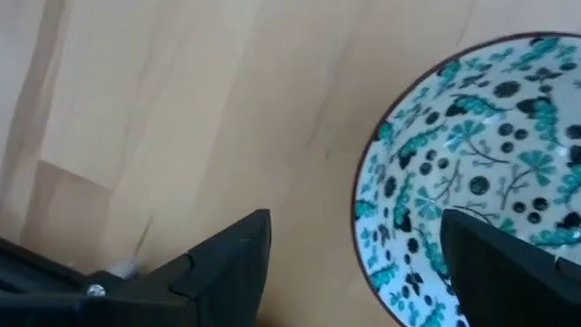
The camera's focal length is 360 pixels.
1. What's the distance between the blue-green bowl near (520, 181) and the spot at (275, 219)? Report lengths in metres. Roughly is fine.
0.14 metres.
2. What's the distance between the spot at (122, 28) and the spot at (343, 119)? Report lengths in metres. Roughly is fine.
0.14 metres.
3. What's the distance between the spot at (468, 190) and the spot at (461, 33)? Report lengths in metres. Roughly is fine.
0.08 metres.
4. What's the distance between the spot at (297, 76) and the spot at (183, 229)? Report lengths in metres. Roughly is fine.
0.12 metres.
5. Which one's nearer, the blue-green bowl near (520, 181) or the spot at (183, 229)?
The blue-green bowl near (520, 181).
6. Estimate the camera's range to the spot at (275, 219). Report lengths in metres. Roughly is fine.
0.22 metres.
